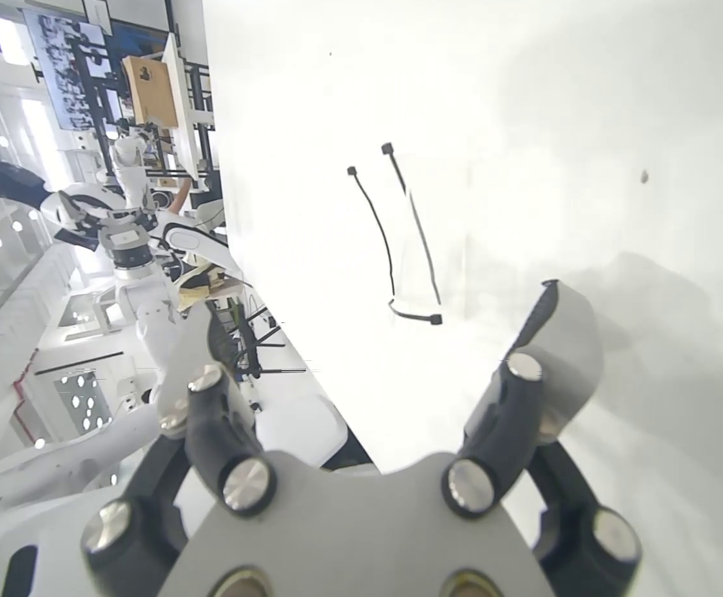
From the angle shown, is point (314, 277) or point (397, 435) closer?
point (397, 435)

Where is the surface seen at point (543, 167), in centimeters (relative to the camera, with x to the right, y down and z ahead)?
(7.6, -5.5, 10.9)

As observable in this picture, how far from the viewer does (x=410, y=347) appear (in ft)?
0.713

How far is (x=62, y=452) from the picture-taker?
636 millimetres

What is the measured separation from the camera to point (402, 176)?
18.5cm

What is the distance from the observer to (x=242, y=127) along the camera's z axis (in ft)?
1.580

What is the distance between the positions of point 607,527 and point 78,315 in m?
5.899

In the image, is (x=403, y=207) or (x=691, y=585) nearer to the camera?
(x=691, y=585)

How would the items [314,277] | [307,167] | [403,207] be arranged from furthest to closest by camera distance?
[314,277]
[307,167]
[403,207]

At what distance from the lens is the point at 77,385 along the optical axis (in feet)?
14.072

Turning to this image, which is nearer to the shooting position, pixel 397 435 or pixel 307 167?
pixel 397 435

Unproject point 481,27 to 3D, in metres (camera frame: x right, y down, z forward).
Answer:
(0.055, -0.123, 0.117)

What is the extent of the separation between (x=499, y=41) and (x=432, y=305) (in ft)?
0.452

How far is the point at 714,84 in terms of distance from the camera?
6.7cm

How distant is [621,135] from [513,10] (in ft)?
0.232

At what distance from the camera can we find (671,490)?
9.6cm

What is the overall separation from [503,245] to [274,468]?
0.417ft

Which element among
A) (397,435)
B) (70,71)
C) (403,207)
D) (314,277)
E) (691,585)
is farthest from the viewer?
(70,71)

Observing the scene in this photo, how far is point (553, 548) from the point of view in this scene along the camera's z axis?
6.6cm

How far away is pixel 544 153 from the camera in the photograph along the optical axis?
10.8cm

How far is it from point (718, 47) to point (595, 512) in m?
0.125

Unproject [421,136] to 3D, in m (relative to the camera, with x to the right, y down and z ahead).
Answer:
(0.036, -0.097, 0.163)

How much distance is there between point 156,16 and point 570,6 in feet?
19.205
